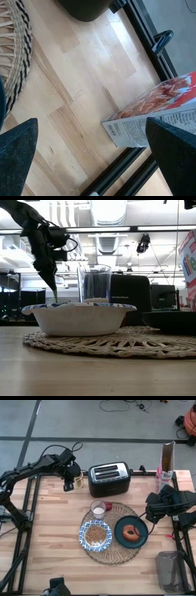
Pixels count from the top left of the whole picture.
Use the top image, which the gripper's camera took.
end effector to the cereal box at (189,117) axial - 57 mm
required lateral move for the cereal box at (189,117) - Right
